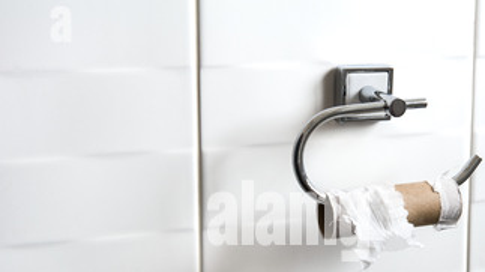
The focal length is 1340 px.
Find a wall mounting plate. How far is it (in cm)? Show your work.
Pixel: (358, 83)
Edges: (335, 99), (392, 72)
Span in pixels = √((392 - 335)² + (99 - 72)²) = 63 px
Real span ≈ 4.4 cm
Depth = focal length · real span / span in pixels = 1340 · 4.4 / 63 = 93.6 cm
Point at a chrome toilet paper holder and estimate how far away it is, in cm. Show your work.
Pixel: (362, 107)
Edges: (295, 142), (425, 99)
Span in pixels = √((425 - 295)² + (142 - 99)²) = 137 px
Real span ≈ 9.5 cm
Depth = focal length · real span / span in pixels = 1340 · 9.5 / 137 = 92.9 cm
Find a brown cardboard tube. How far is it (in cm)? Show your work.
Pixel: (413, 205)
Edges: (320, 226), (439, 200)
Span in pixels = √((439 - 320)² + (226 - 200)²) = 122 px
Real span ≈ 8.1 cm
Depth = focal length · real span / span in pixels = 1340 · 8.1 / 122 = 89.0 cm
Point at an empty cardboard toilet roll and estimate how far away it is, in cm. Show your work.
Pixel: (415, 205)
Edges: (319, 223), (460, 199)
Span in pixels = √((460 - 319)² + (223 - 199)²) = 143 px
Real span ≈ 9.6 cm
Depth = focal length · real span / span in pixels = 1340 · 9.6 / 143 = 90.0 cm
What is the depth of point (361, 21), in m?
0.936
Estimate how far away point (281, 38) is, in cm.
91.7
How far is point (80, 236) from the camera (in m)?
0.898
